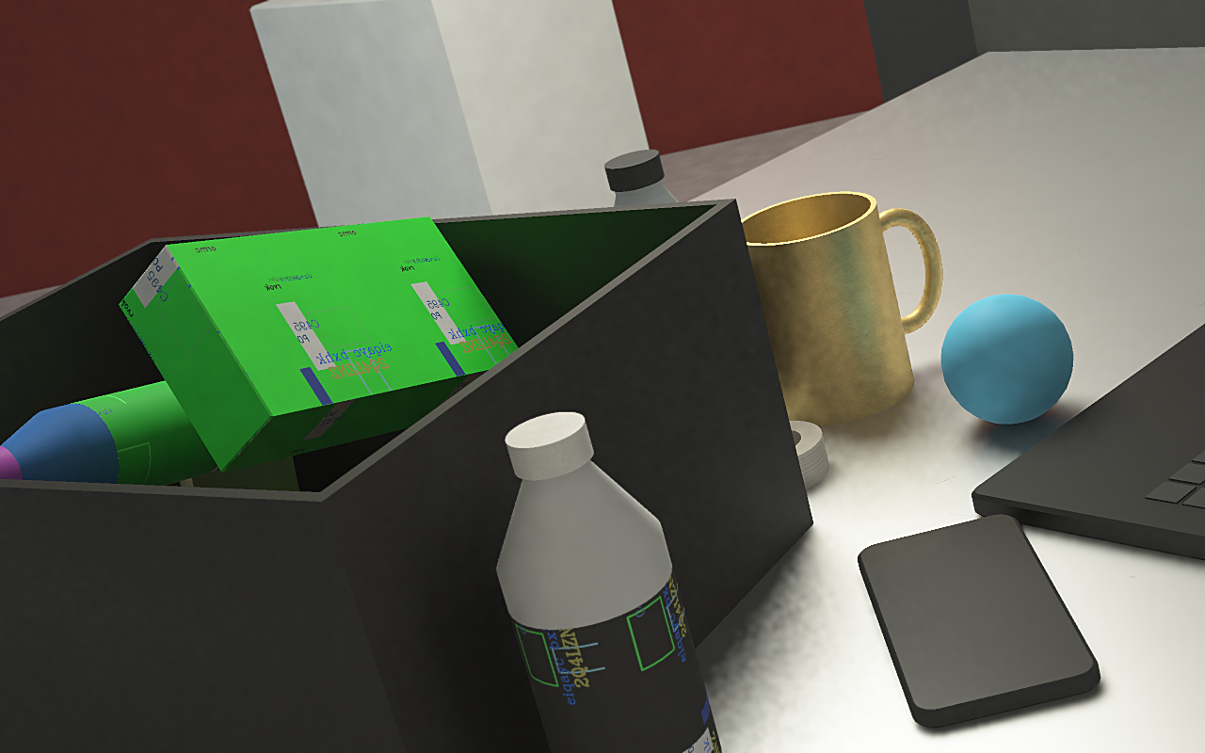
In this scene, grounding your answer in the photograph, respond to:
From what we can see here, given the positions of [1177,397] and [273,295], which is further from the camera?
[1177,397]

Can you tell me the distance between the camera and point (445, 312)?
935 mm

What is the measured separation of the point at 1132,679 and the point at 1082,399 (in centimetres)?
27.7

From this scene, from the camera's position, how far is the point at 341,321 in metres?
0.879

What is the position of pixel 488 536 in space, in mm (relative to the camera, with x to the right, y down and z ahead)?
(-44, 62, 743)

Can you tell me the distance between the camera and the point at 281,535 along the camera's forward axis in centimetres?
68.9

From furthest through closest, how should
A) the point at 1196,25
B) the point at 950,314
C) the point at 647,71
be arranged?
the point at 647,71 → the point at 1196,25 → the point at 950,314

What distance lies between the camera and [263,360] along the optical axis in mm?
828

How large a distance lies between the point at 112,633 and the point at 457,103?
5.972 ft

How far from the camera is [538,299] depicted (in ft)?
3.195

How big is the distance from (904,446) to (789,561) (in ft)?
0.403

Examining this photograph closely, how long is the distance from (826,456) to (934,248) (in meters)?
0.160

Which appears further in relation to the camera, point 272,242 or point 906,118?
point 906,118

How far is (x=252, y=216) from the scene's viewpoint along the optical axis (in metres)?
4.715

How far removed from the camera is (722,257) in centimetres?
88.1

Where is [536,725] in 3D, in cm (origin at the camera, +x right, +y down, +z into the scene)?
(-2.6, 13.9, 76.7)

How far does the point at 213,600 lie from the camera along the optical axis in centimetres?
72.8

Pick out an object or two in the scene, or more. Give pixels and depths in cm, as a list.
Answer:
- mug (838, 302): 103.0 cm
- bottle (597, 604): 69.3 cm
